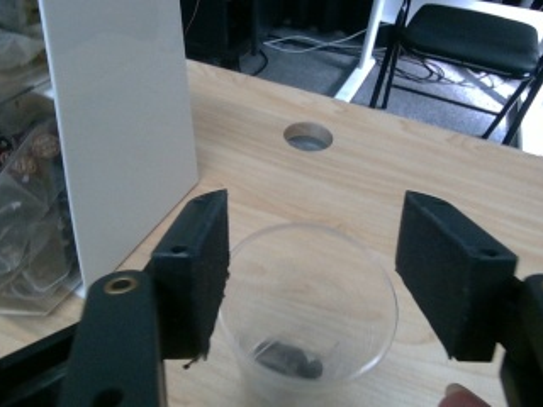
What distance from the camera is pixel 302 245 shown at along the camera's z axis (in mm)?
237

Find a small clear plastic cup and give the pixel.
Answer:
(309, 306)

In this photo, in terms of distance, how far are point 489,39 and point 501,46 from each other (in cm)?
4.3

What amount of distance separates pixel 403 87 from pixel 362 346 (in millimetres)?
1597

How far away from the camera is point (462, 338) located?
0.075 meters

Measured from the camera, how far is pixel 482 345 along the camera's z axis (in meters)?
0.075

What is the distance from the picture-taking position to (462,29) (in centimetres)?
106.1

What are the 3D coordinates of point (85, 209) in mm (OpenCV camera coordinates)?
(-102, 3, 204)

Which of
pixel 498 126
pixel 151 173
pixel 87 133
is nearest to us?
pixel 87 133

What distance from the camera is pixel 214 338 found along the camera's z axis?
22.3 cm

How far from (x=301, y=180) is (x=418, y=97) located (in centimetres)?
150.2

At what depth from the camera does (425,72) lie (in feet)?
5.843

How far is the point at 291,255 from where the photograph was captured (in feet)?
0.786

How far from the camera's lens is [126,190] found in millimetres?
232

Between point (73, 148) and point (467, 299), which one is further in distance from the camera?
point (73, 148)

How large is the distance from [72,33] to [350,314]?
0.214m

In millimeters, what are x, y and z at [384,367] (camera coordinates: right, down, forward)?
(67, 97, 215)
